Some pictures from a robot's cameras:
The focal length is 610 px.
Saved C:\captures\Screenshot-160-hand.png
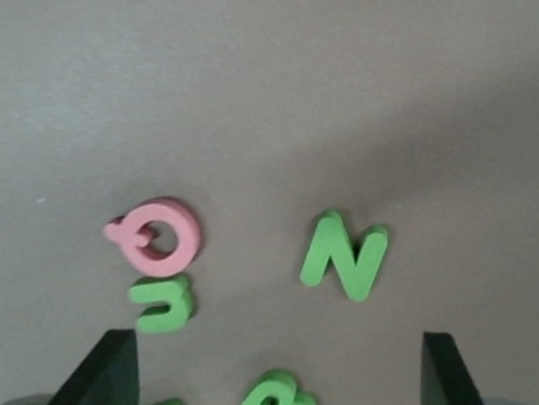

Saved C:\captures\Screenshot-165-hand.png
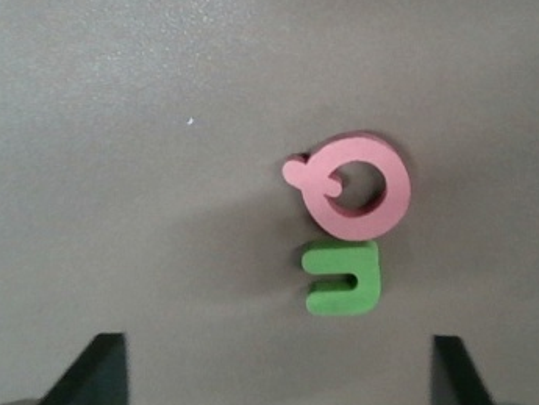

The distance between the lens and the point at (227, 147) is 19 centimetres.
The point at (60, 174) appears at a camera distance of 20 centimetres.
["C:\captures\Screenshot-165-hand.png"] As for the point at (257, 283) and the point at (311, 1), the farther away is the point at (257, 283).
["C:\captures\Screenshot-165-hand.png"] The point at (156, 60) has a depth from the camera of 18 centimetres.
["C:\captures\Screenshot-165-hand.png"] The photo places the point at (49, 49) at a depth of 19 centimetres.
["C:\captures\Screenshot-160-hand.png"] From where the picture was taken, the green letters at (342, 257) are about 25 centimetres away.
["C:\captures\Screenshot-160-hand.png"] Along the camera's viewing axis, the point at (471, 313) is 26 centimetres out.
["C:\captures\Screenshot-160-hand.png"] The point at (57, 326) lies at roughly 29 centimetres from the camera.
